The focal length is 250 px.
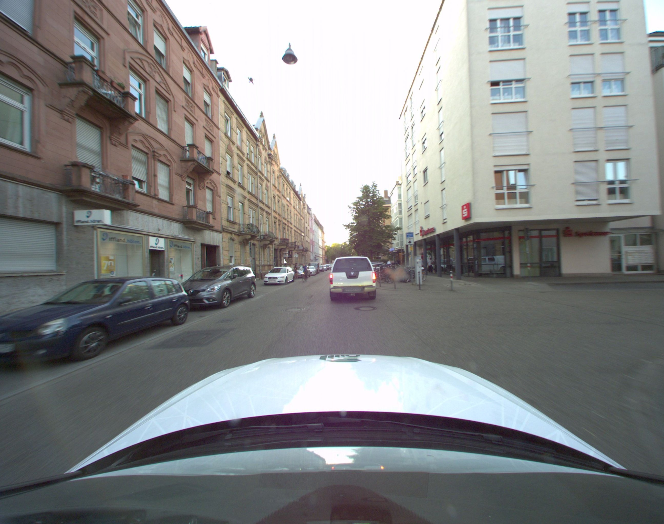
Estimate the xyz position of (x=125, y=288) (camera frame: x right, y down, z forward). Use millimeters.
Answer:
(-5664, 747, 6670)

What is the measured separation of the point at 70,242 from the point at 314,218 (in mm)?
70282

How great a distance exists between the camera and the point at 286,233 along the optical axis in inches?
1601

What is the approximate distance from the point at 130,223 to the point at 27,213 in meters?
3.60

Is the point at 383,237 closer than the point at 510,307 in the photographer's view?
No

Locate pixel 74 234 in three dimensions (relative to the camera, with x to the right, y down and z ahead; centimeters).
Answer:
(-910, -90, 863)

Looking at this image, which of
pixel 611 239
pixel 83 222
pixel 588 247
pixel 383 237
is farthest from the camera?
pixel 383 237

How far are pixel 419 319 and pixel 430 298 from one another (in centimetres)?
388

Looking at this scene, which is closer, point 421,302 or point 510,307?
point 510,307

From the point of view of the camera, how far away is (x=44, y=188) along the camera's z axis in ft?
25.4

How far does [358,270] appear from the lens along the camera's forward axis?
30.0ft

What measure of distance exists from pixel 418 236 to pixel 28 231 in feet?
76.2

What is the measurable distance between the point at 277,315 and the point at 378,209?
2985 centimetres

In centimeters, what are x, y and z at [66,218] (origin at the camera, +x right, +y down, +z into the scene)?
(-911, -140, 839)

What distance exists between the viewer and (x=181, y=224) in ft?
46.6

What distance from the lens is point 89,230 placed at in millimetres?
9114

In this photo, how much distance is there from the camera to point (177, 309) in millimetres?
6926

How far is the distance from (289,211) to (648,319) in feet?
137

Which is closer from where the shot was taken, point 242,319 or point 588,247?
point 242,319

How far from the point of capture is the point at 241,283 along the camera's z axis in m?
11.0

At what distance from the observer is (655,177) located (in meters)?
12.7

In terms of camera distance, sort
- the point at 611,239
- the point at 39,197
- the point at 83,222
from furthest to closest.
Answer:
the point at 611,239
the point at 83,222
the point at 39,197

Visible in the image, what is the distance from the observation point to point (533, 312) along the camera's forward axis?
6.76m
